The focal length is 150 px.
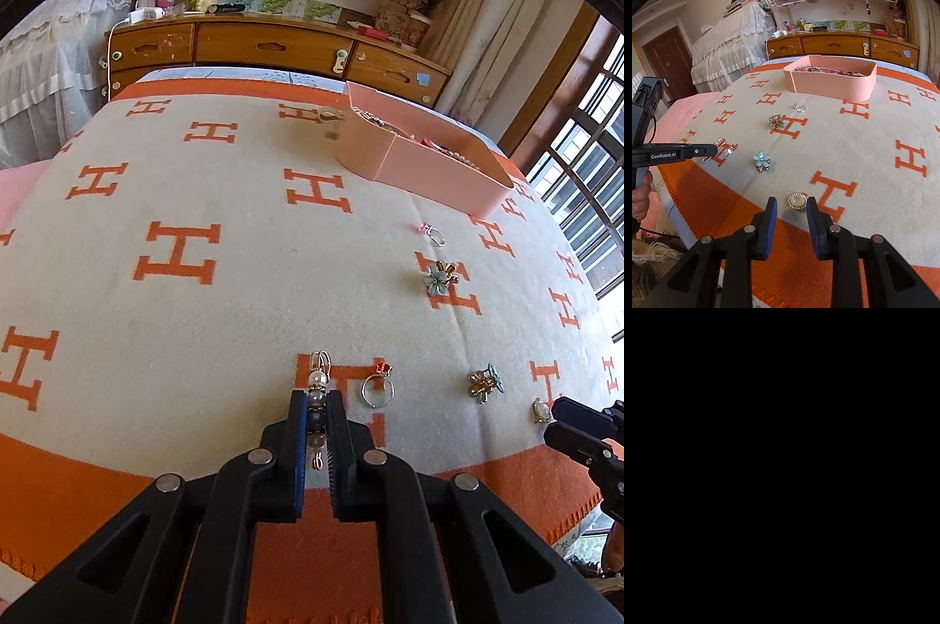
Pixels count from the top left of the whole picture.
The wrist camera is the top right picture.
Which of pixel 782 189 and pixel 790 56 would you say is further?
pixel 790 56

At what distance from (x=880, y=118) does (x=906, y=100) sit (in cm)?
10.1

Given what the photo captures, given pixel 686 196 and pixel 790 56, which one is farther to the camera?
pixel 790 56

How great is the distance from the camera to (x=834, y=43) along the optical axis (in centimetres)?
73.8

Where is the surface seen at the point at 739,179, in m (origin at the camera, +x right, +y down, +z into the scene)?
(-0.058, 0.031, 0.172)

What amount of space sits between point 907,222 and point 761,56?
1.46 m

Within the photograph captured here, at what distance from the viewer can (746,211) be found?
0.464ft

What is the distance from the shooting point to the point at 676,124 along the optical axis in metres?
0.80

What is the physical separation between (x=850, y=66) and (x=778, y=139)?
251 millimetres

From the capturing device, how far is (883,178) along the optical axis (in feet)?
0.40

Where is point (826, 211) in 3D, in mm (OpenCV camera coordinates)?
(37, 52, 121)

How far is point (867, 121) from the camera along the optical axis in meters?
0.18

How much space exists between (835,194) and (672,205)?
24.3 centimetres

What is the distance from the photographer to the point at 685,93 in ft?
7.89

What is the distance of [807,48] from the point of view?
871 mm

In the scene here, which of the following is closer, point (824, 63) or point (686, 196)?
point (686, 196)

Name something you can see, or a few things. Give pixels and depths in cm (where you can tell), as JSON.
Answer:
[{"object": "blue flower brooch", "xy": [761, 161], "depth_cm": 16.5}, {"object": "round pearl brooch", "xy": [797, 201], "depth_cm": 13.5}, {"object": "pink stone", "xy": [800, 108], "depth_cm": 23.3}, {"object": "lace-covered bed", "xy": [734, 54]}, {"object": "wooden dresser", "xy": [843, 47], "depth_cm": 72.6}, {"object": "gold flower brooch", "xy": [775, 121], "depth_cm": 20.7}]

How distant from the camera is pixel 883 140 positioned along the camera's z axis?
152 millimetres
